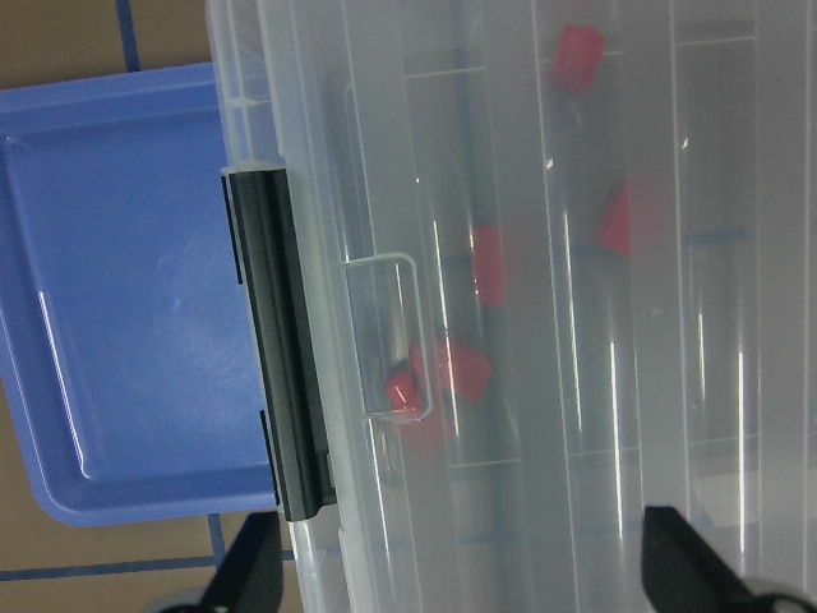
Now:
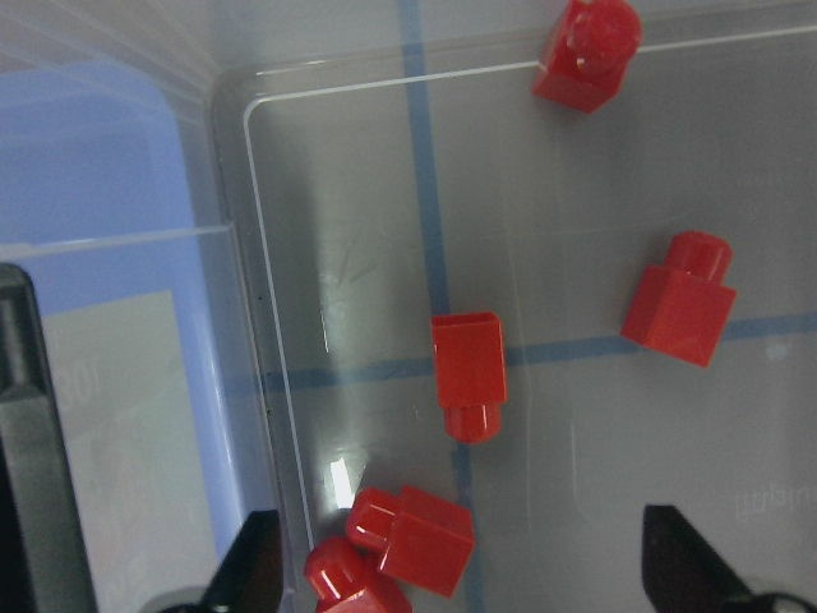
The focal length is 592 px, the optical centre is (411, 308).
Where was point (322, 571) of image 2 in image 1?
[395, 386]
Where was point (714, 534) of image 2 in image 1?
[648, 377]
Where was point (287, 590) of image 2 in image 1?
[367, 409]
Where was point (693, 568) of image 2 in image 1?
on the gripper
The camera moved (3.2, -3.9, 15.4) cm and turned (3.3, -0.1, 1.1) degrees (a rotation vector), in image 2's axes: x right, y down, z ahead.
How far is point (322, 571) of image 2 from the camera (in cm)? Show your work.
Same point in image 1: (395, 386)
Lens distortion: small
Without the rotation = (395, 386) rotated by (-3.3, 0.1, -1.1) degrees = (398, 421)
Disparity in y = 421 − 571 = -150 px
Pixels from centre = 421 − 308 = 113 px
Depth = (focal length × move down − pixels from centre × move ahead) ÷ disparity = (592 × (-3.9) − 113 × 15.4) ÷ (-150) = (-2308.8 − 1740.2) ÷ (-150) = -4049 ÷ (-150) = 27.0 cm
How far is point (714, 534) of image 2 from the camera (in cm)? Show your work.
Same point in image 1: (648, 377)
Lens distortion: small
Without the rotation = (648, 377) rotated by (-3.3, 0.1, -1.1) degrees = (653, 407)
Disparity in y = 407 − 534 = -127 px
Pixels from centre = 407 − 308 = 99 px
Depth = (focal length × move down − pixels from centre × move ahead) ÷ disparity = (592 × (-3.9) − 99 × 15.4) ÷ (-127) = (-2308.8 − 1524.6) ÷ (-127) = -3833.4 ÷ (-127) = 30.2 cm
